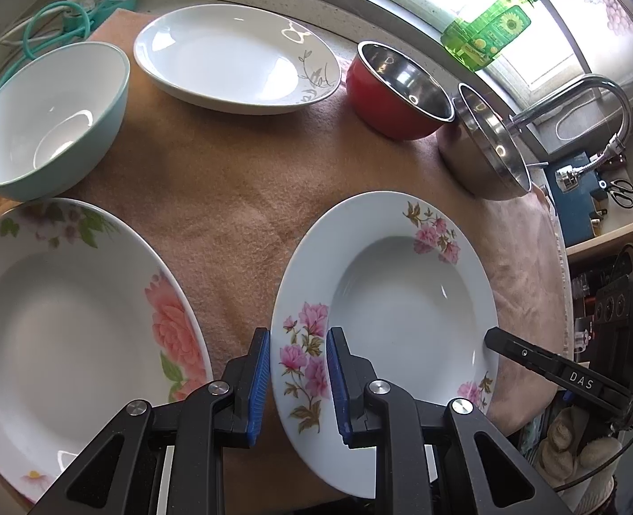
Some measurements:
(1) the depth at the spot at (227, 50)?
[A] 0.133 m [B] 0.191 m
Solution: [B]
(2) Is the spot at (302, 173) farther from the camera than the spot at (116, 298), or is it the other way around?
[A] the spot at (302, 173) [B] the spot at (116, 298)
Solution: [A]
(3) Let me know the depth of the spot at (157, 124).
[A] 0.147 m [B] 0.231 m [C] 0.361 m [D] 0.566 m
Solution: [A]
(4) Depth reading at the spot at (399, 127)?
[A] 0.101 m [B] 0.210 m [C] 0.437 m
Solution: [B]
(5) How far does the camera sit from the spot at (119, 358)?
[A] 0.107 m [B] 0.067 m
Solution: [A]
